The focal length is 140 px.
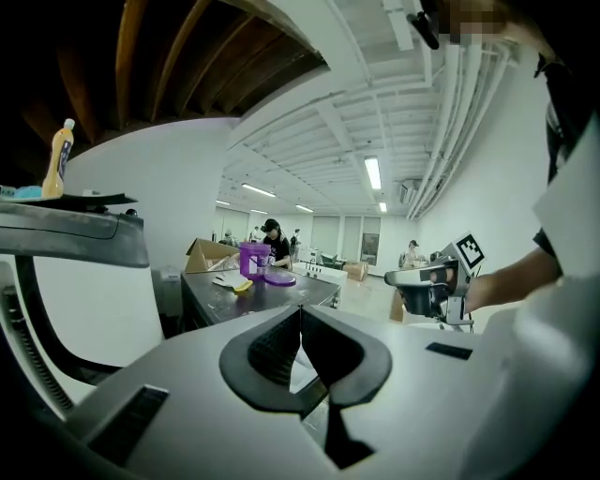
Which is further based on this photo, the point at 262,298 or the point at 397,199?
the point at 397,199

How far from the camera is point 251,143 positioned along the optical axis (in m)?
2.23

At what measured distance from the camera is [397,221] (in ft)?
14.59

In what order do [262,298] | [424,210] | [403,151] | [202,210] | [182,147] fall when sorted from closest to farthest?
[262,298]
[182,147]
[202,210]
[403,151]
[424,210]

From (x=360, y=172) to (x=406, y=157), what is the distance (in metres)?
0.89

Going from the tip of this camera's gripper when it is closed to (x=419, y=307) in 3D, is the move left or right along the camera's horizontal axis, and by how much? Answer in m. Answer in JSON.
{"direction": "right", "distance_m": 0.207}

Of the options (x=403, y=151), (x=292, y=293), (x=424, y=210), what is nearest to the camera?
(x=292, y=293)

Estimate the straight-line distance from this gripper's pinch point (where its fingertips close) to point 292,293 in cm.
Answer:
46.5

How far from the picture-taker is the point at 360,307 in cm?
272.7

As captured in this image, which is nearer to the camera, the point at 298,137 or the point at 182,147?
the point at 182,147

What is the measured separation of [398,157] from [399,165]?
10.74 inches

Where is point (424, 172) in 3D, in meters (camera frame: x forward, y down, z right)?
(2.192, -1.354, 2.578)

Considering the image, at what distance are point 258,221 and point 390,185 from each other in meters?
4.35

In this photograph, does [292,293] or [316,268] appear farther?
[316,268]

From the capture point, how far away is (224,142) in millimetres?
1463

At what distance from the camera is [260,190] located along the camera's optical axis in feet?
13.46

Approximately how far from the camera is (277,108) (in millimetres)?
1173

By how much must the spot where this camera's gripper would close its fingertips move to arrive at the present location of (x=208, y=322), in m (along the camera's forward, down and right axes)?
(0.191, 0.164, -0.243)

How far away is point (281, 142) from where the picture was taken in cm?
219.0

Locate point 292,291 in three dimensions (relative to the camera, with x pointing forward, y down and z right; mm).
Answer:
(571, 220, -28)

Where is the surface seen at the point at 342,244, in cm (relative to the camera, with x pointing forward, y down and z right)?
(492.0, 19.9, 156.6)

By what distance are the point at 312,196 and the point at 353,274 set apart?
3037mm

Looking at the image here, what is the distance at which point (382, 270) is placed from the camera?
450.7 cm

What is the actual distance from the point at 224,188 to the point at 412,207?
581.5 cm

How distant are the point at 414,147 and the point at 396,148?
1.007 feet

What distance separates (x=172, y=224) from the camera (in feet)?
3.71

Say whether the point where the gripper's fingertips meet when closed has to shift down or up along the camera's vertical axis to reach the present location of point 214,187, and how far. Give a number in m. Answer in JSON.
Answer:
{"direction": "up", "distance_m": 0.675}
